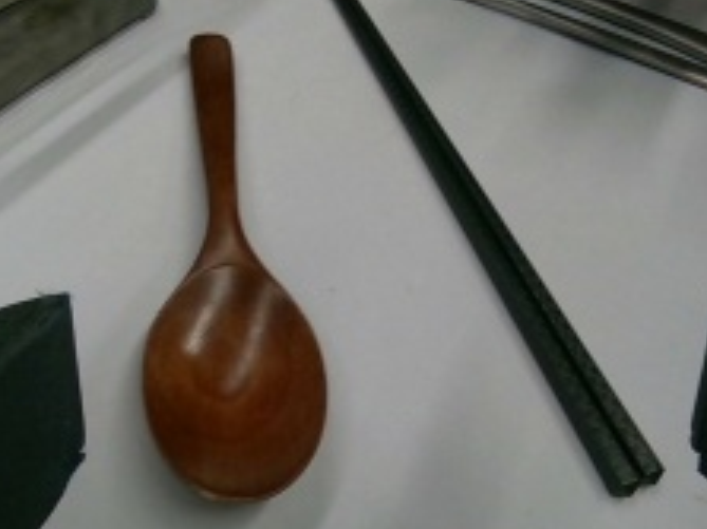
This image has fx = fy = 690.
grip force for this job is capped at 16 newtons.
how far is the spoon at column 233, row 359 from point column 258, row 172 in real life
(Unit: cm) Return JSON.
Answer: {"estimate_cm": 8.6}
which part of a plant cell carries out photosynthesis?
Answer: the chloroplast
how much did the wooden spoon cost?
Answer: can't tell from a photo
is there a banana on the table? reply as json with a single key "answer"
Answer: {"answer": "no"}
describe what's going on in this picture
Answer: a glossy brown wooden spoon lies face down on a white surface, with a pair of dark chopsticks to its right. some thin metal pieces show in the top right corner and a grey object is in the top left. dark gripper fingers poke in at the left and right edges.
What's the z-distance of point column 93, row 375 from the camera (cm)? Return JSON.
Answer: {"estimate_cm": 16.3}
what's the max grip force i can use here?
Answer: the grip force is capped at 16 newtons.
